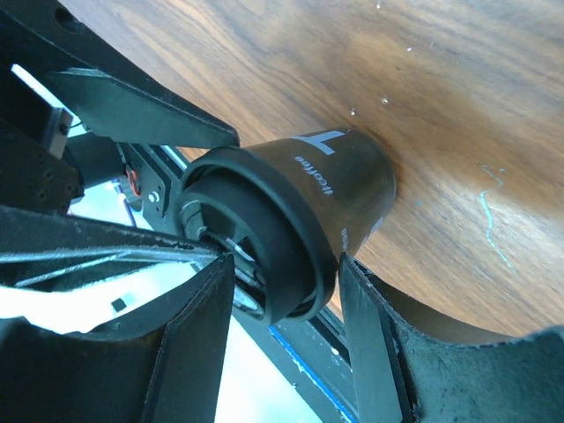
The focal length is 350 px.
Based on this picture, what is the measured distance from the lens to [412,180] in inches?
7.83

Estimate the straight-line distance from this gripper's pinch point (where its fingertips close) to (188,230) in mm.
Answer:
50

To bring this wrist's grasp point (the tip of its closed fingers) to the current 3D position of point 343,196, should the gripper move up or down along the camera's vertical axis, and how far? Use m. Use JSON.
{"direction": "up", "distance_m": 0.027}

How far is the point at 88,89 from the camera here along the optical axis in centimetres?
13.7

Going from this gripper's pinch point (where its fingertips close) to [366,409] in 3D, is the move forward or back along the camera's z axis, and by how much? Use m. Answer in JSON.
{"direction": "back", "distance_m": 0.052}

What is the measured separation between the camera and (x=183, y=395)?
7.8 cm

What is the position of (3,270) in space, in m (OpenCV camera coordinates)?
(-0.107, 0.020, 0.128)

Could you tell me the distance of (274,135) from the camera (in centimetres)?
25.8

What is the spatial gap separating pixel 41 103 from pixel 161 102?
0.065m

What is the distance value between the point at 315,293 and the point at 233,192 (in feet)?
0.176

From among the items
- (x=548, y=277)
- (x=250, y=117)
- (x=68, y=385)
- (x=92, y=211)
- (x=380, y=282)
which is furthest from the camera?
(x=92, y=211)

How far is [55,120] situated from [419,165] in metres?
0.188

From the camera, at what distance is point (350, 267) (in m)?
0.123

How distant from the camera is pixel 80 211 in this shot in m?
0.594

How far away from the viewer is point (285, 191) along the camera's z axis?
13.1 cm

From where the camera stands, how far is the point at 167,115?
0.149 metres

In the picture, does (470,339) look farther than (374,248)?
No

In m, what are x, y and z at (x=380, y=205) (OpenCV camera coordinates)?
(0.048, -0.006, 0.182)

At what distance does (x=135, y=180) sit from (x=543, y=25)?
42.6 centimetres

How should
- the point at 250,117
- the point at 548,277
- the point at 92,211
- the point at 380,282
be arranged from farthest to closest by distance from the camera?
the point at 92,211 > the point at 250,117 > the point at 548,277 > the point at 380,282

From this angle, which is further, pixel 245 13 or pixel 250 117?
pixel 250 117

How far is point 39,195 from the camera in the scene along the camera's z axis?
0.489 ft

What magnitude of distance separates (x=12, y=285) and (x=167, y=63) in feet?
0.801

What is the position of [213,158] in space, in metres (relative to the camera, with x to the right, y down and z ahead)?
(-0.031, -0.024, 0.144)

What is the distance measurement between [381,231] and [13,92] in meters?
0.206

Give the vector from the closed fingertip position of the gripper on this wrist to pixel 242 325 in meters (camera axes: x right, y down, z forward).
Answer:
(-0.054, 0.113, 0.267)

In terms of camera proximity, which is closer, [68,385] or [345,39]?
[68,385]
